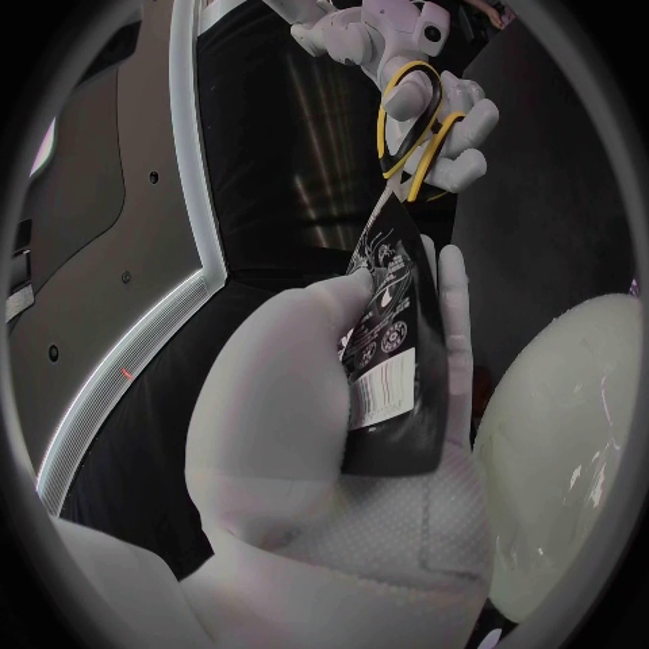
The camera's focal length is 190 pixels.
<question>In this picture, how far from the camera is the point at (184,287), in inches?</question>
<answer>That's 44.1 in.</answer>
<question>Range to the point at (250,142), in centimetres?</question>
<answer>Its depth is about 85.6 cm.</answer>
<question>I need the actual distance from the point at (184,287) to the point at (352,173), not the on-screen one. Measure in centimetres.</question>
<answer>approx 128.8 cm</answer>
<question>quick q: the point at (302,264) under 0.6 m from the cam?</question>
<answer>No</answer>
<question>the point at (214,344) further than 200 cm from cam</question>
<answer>No</answer>
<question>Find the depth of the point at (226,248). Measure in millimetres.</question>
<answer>Maybe 1351 mm.</answer>
